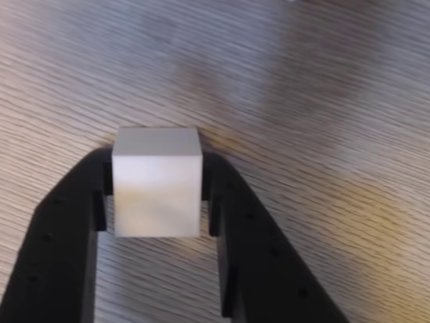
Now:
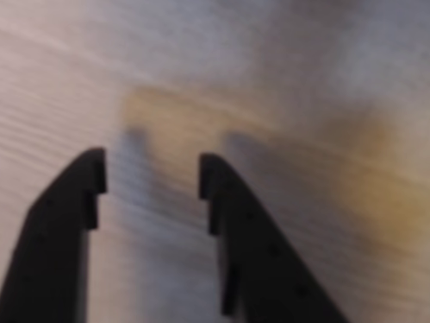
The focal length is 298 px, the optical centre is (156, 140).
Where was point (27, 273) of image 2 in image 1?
on the gripper
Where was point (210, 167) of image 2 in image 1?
on the gripper
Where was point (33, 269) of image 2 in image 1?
on the gripper
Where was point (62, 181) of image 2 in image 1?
on the gripper
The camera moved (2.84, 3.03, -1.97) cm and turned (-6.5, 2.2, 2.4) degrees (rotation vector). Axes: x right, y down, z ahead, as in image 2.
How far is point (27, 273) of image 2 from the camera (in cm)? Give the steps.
Match in image 1: it moves with the camera, so can't triangulate
Depth ≈ 7.6 cm
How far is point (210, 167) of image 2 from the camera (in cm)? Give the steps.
Match in image 1: it moves with the camera, so can't triangulate
Depth ≈ 11.4 cm
